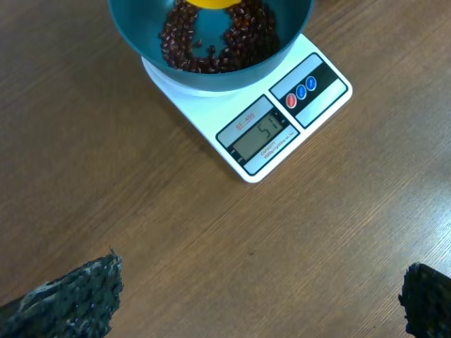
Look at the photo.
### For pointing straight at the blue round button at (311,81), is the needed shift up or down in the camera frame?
up

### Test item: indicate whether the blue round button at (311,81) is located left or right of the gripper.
right

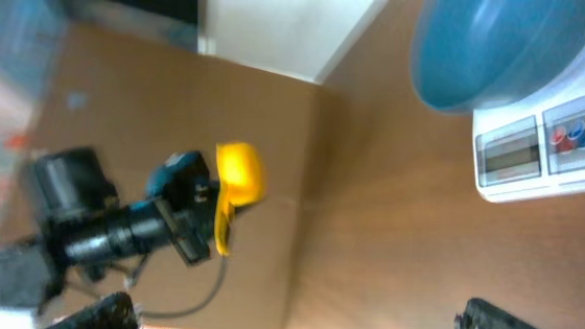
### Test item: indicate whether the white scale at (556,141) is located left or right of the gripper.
right

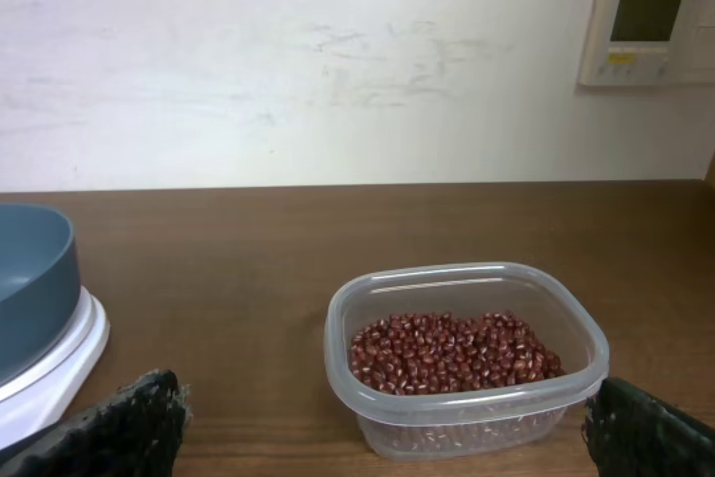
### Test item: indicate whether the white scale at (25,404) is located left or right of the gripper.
left

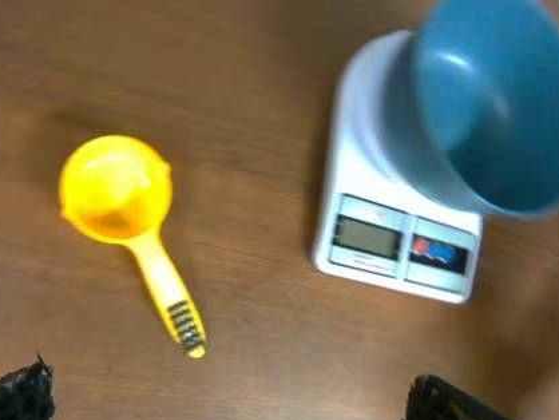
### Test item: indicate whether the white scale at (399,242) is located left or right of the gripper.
right

